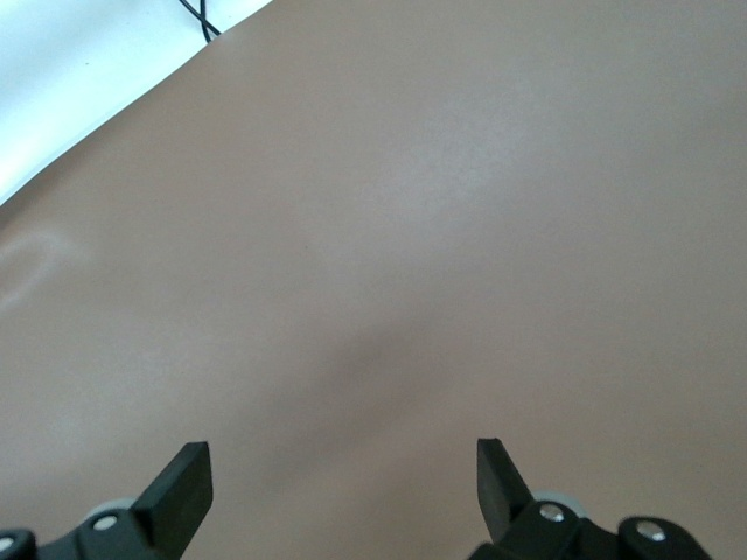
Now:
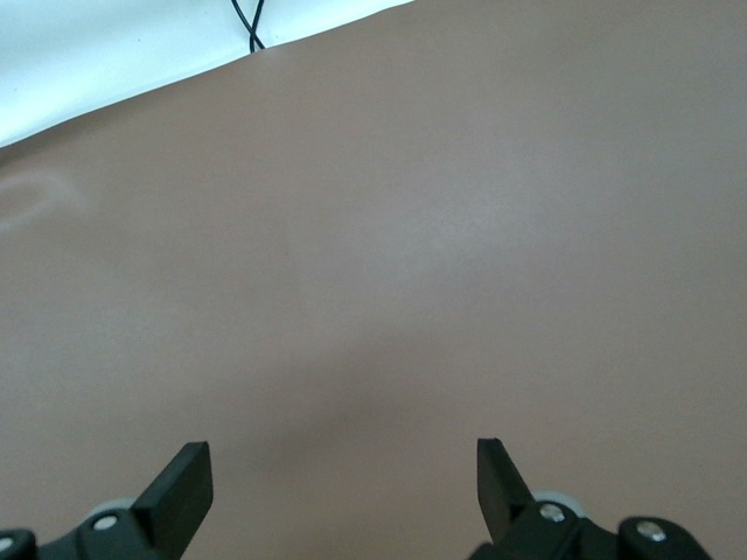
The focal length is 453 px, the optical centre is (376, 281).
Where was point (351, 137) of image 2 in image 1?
[340, 104]
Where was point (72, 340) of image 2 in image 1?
[118, 391]
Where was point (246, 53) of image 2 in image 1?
[203, 44]
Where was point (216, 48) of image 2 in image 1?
[170, 48]
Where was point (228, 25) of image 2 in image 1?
[174, 19]
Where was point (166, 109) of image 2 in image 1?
[138, 129]
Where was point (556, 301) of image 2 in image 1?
[604, 221]
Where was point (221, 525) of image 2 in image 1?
[317, 533]
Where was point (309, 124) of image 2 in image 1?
[292, 103]
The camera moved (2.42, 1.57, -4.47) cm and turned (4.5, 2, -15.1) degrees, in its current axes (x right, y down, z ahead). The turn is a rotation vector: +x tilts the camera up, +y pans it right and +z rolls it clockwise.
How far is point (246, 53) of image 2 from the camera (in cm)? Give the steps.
In image 1: (203, 44)
Lens distortion: small
Without the rotation = (203, 44) rotated by (-4.5, -2, 15.1) degrees = (254, 48)
Parallax in x = 254 - 246 = 8 px, too small to triangulate
Depth ≈ 65.2 cm
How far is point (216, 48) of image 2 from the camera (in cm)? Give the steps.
In image 1: (170, 48)
Lens distortion: small
Without the rotation = (170, 48) rotated by (-4.5, -2, 15.1) degrees = (222, 43)
Parallax in x = 222 - 216 = 6 px, too small to triangulate
Depth ≈ 65.1 cm
